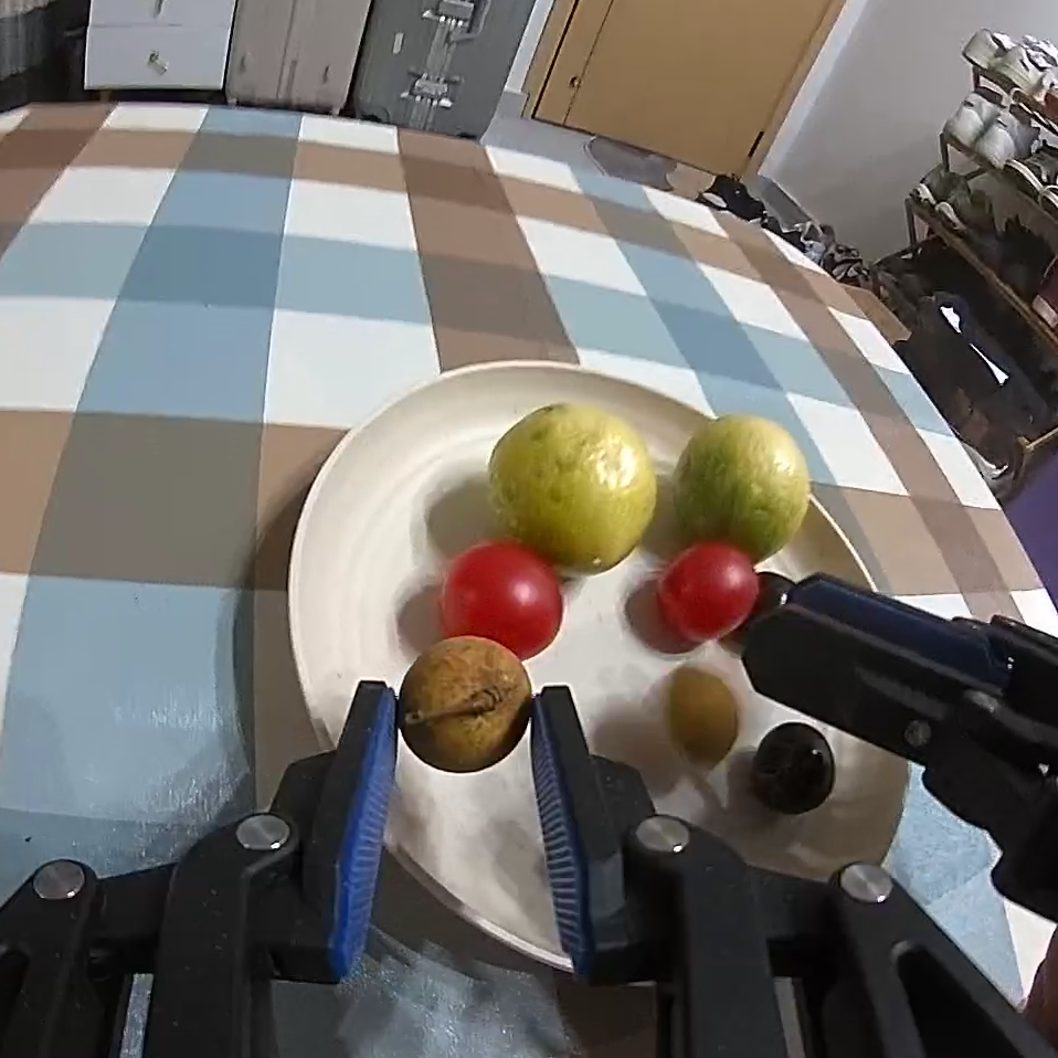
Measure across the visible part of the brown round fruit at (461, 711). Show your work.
Real span ≈ 2.6 cm
Edge pixels: (449, 772), (477, 637)
Span in pixels = sqrt((477 - 449)^2 + (772 - 637)^2) = 138 px
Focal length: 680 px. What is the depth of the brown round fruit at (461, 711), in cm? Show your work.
Depth = focal length * real span / span in pixels = 680 * 2.6 / 138 = 12.8 cm
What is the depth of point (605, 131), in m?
1.982
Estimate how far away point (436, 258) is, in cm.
31.1
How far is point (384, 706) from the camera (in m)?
0.114
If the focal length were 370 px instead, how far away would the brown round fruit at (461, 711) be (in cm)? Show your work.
Depth = focal length * real span / span in pixels = 370 * 2.6 / 138 = 7.0 cm
